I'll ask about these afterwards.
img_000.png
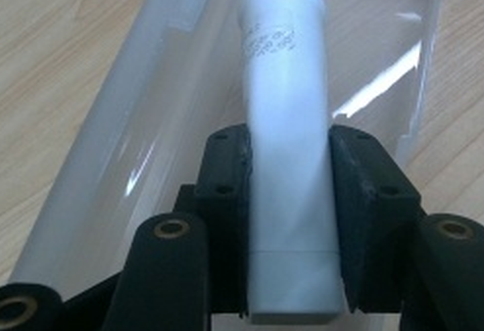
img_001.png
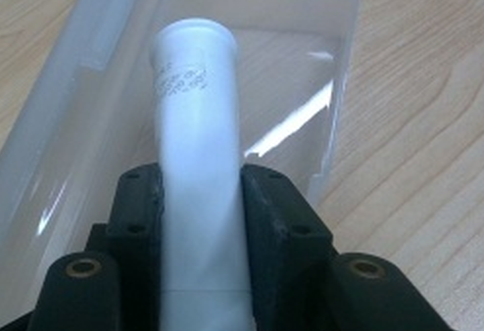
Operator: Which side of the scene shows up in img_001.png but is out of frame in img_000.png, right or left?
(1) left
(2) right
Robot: 2
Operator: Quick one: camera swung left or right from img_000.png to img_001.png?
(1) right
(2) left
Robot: 1
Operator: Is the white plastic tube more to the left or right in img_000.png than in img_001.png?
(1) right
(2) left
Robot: 1
